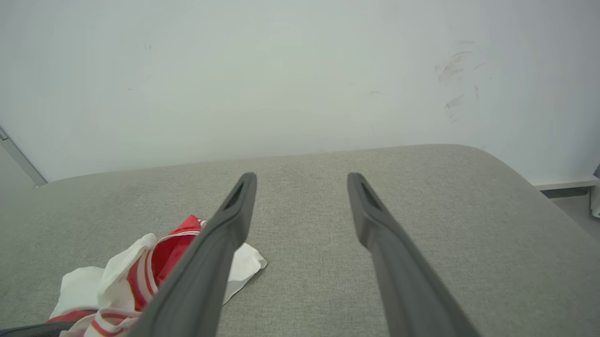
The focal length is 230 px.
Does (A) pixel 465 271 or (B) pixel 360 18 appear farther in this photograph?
(B) pixel 360 18

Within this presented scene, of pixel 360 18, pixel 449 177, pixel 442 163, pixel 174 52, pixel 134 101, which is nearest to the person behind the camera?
pixel 449 177

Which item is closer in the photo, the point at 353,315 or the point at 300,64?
the point at 353,315

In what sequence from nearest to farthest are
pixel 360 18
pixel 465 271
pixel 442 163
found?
pixel 465 271
pixel 442 163
pixel 360 18

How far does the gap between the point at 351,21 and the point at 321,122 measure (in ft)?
0.81

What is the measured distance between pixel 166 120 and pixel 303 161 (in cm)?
45.2

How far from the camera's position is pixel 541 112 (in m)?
0.58

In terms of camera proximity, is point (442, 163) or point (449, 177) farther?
point (442, 163)

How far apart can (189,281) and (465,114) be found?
29.12 inches

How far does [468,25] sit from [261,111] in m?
0.53

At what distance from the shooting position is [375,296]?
227 millimetres

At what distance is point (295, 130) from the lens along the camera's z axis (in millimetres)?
650

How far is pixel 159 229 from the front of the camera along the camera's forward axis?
1.104ft

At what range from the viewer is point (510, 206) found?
0.31 metres

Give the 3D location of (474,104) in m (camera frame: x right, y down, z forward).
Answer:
(0.460, -0.160, 0.586)

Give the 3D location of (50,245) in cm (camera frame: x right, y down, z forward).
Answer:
(-39.3, 12.7, 33.7)

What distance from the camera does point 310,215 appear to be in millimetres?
324

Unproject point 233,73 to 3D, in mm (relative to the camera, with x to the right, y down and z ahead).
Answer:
(-166, -233, 575)

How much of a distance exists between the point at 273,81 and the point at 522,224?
0.55 m

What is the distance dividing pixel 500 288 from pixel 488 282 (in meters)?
0.01

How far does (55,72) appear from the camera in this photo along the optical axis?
591 mm

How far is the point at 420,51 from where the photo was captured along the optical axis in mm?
528

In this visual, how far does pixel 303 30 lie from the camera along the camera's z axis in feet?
1.70
